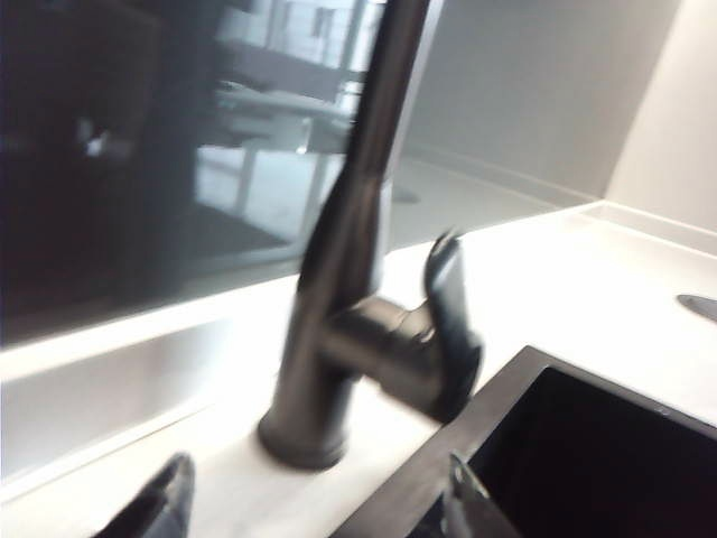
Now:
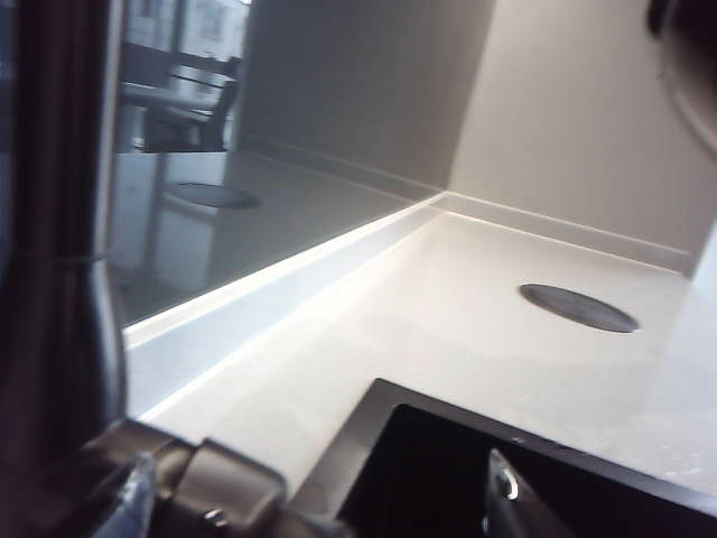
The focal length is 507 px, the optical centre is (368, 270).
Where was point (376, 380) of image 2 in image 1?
[526, 347]
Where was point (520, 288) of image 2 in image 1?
[678, 297]
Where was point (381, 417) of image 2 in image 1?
[531, 370]
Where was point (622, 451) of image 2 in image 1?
out of view
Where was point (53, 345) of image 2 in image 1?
[354, 230]
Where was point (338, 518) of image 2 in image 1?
[496, 425]
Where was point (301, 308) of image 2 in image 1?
hidden
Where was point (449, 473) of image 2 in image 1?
[591, 428]
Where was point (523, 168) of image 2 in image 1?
[693, 181]
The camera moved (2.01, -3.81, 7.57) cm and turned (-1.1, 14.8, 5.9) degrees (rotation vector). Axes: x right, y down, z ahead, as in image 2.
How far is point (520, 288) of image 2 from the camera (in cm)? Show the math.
Match in image 1: (678, 297)
Lens distortion: small
Corrected for the turn = (678, 297) rotated by (1.1, -14.8, -5.9) degrees = (520, 263)
Shift in y = 263 − 288 = -25 px
Pixels from centre = 263 − 270 = -7 px
Depth = (focal length × move down − pixels from centre × move ahead) ÷ shift = (507 × (-3.81) − (-7) × 7.57) ÷ (-25) = (-1931.67 − (-52.99)) ÷ (-25) = -1878.68 ÷ (-25) = 75.1 cm
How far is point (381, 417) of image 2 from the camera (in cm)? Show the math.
Match in image 1: (531, 370)
Lens distortion: small
Corrected for the turn = (531, 370) rotated by (1.1, -14.8, -5.9) degrees = (403, 345)
Shift in y = 345 − 417 = -72 px
Pixels from centre = 345 − 270 = 75 px
Depth = (focal length × move down − pixels from centre × move ahead) ÷ shift = (507 × (-3.81) − 75 × 7.57) ÷ (-72) = (-1931.67 − 567.75) ÷ (-72) = -2499.42 ÷ (-72) = 34.7 cm
